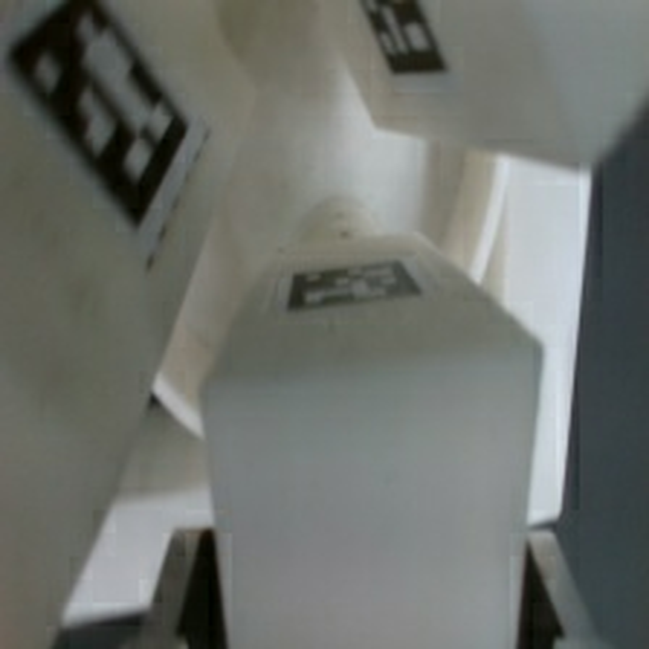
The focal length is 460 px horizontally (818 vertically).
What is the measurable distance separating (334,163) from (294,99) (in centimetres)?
1.5

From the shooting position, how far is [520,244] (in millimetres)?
114

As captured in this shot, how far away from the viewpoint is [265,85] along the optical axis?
0.12 meters

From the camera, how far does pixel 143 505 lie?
0.13 meters

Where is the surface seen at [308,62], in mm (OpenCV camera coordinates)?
(-6, -39, 122)

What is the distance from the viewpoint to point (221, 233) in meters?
0.13

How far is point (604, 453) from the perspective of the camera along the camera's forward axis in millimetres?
165

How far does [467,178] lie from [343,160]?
34mm

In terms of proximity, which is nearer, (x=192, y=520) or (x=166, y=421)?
(x=192, y=520)

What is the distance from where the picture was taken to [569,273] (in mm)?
117

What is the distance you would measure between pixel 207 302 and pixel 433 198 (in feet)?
0.22

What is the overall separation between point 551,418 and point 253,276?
87mm

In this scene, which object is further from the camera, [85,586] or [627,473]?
[627,473]

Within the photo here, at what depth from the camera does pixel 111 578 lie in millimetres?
129

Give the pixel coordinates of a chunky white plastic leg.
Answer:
(372, 436)

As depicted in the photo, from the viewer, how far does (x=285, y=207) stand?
0.13 meters

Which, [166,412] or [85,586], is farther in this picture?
[166,412]

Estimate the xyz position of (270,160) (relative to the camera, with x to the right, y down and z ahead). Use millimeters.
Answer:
(-16, -25, 127)
